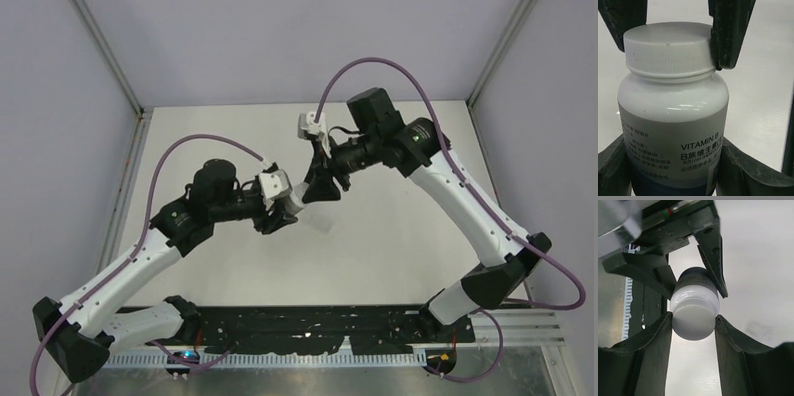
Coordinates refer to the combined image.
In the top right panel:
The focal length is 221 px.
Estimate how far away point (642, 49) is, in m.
0.07
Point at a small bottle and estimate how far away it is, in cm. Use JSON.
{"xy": [672, 127], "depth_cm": 8.2}
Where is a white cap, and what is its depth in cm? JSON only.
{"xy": [667, 45], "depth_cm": 7.2}
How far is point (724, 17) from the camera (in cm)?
6.7
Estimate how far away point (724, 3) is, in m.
0.06
